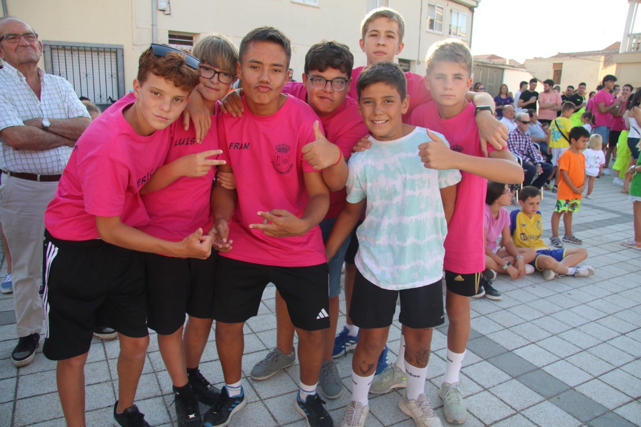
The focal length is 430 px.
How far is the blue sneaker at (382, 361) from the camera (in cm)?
297.3
